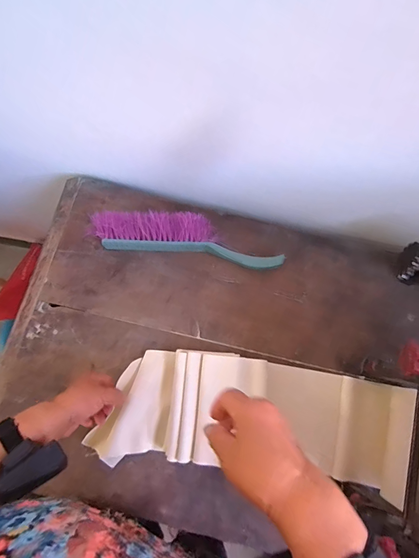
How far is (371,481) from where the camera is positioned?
49.3 cm

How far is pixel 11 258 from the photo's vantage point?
140.4cm

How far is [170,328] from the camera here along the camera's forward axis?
0.569 meters

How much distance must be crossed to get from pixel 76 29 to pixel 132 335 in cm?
123.0

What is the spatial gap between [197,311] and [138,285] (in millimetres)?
119

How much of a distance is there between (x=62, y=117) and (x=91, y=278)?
1116 mm

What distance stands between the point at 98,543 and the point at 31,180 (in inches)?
58.58

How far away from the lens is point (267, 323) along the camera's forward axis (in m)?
0.576

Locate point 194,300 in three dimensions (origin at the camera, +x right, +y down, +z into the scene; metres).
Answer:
(-0.028, 0.039, 0.581)

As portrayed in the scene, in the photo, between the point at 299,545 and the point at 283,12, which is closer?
the point at 299,545

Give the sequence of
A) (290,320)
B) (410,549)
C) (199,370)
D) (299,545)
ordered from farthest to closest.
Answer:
(290,320) → (199,370) → (410,549) → (299,545)

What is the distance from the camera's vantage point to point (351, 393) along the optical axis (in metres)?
0.539

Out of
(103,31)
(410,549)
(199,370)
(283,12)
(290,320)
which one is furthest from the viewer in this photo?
(103,31)

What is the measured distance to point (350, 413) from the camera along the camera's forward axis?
531mm

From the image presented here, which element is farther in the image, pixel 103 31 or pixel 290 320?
pixel 103 31

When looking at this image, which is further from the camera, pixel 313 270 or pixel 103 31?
pixel 103 31

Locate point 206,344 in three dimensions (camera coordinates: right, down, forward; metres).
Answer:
(-0.005, 0.115, 0.563)

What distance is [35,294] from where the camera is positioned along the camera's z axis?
22.78 inches

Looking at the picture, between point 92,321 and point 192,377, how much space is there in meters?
0.209

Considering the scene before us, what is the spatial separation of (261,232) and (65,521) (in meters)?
0.528

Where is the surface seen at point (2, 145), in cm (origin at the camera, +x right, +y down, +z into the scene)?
(-80.9, -52.2, 123.9)

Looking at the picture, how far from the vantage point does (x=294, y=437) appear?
0.531 metres

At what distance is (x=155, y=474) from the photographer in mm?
513
